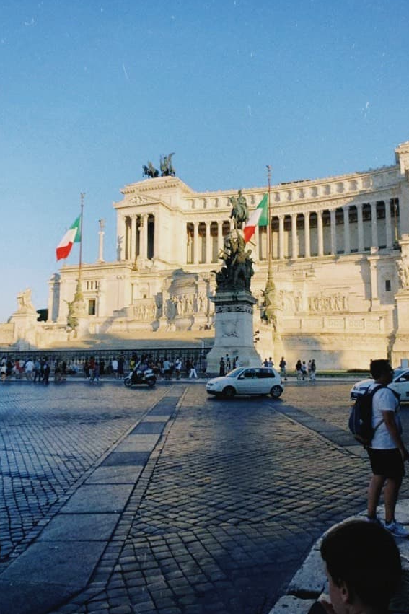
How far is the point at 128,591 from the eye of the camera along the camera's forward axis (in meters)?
3.58

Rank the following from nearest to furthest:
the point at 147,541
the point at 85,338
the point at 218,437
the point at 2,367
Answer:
the point at 147,541, the point at 218,437, the point at 2,367, the point at 85,338

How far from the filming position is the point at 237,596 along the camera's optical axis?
350 cm

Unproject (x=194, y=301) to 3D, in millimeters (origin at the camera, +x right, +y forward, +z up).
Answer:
(-1167, 61065, 662)

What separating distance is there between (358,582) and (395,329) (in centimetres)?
4480

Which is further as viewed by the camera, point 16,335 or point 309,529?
point 16,335

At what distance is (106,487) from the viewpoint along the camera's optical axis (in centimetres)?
628

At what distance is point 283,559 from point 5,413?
37.7 ft

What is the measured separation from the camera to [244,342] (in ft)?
88.9

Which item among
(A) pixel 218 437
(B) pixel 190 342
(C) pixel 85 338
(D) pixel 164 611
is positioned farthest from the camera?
(C) pixel 85 338

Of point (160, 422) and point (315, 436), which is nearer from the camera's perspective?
point (315, 436)

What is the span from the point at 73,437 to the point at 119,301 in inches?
2491

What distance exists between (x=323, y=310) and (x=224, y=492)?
55.6 meters

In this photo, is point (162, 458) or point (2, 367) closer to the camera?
point (162, 458)

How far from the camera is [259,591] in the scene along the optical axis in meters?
3.58

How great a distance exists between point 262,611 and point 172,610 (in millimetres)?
567

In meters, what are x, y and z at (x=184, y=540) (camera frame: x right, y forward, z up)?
(-0.17, 4.56, -2.02)

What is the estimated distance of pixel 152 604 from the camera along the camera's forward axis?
337 centimetres

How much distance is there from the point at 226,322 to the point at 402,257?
38549mm

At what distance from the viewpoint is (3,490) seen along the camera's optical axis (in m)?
6.21

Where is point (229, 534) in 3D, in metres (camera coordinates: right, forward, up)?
(0.23, 4.72, -2.03)

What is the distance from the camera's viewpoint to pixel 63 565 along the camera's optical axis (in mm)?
3987

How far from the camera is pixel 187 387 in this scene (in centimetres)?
2418
